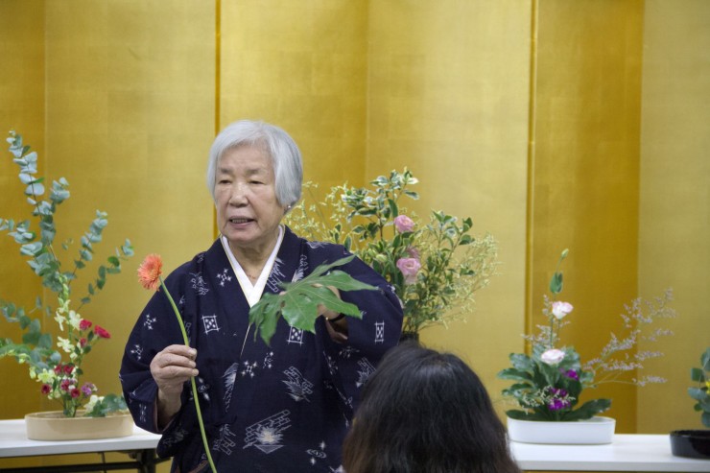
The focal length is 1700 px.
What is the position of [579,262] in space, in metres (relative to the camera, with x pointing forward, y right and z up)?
(7.18, 0.94, -0.11)

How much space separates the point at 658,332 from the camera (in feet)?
17.3

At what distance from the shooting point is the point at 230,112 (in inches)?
274

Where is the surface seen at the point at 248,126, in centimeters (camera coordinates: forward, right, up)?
(334, -21, 22)

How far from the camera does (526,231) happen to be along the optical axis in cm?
706

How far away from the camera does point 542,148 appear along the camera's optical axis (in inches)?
278

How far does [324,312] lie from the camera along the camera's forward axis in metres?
2.90

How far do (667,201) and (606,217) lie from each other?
26 centimetres

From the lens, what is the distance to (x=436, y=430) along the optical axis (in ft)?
6.20

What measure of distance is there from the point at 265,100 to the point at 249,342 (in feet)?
12.9

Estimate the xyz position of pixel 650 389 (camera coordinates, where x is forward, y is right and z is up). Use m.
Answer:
(7.14, 1.24, -0.64)

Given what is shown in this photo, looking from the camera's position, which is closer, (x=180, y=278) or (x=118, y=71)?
(x=180, y=278)

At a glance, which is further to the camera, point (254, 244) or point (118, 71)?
point (118, 71)

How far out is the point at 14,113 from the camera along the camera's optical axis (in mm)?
6677

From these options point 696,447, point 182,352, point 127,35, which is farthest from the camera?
point 127,35

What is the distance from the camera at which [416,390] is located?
1899 mm

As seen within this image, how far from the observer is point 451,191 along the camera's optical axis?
716 cm

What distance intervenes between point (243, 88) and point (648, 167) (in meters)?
1.76

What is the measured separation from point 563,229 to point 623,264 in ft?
1.15

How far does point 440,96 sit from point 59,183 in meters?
2.34

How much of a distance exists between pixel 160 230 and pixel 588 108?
6.11ft

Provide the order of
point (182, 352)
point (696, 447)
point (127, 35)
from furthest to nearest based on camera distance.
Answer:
point (127, 35) > point (696, 447) > point (182, 352)

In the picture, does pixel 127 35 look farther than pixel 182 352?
Yes
